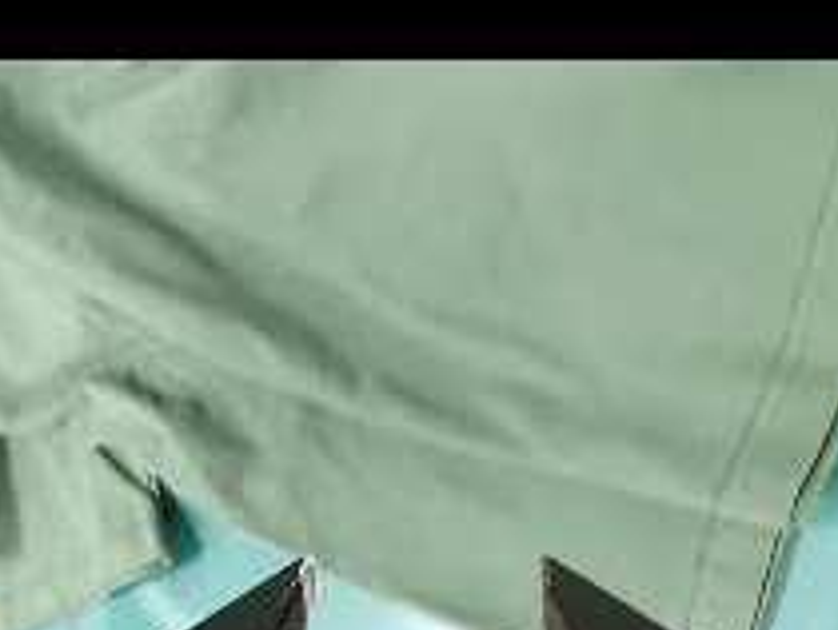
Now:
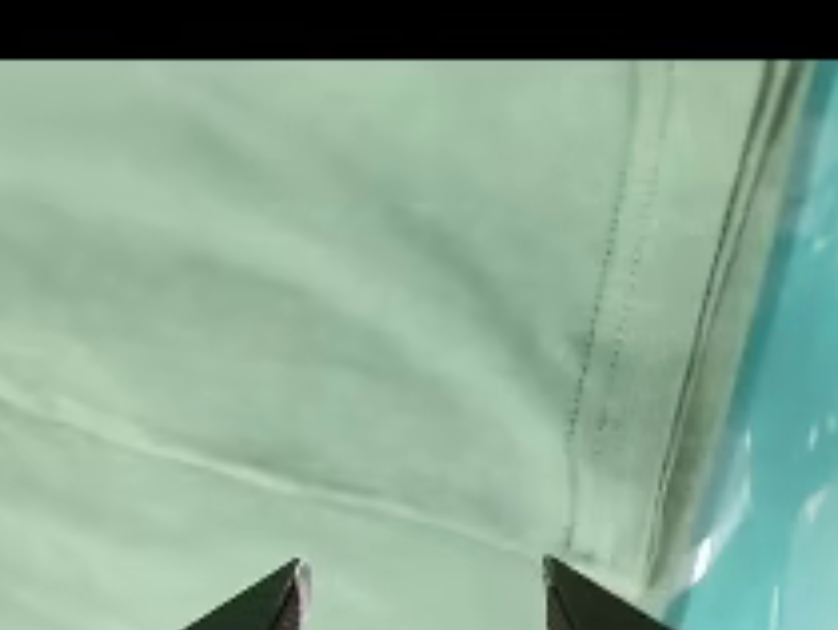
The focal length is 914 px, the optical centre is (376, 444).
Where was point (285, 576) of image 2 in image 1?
on the gripper
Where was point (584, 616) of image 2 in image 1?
on the gripper
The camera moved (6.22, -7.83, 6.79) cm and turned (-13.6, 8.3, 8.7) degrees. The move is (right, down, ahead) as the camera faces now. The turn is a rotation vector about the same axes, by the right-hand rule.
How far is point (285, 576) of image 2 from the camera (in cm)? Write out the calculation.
In image 1: it moves with the camera, so can't triangulate
Depth by eye: about 16.0 cm
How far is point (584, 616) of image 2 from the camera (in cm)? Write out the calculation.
In image 1: it moves with the camera, so can't triangulate
Depth by eye: about 13.9 cm
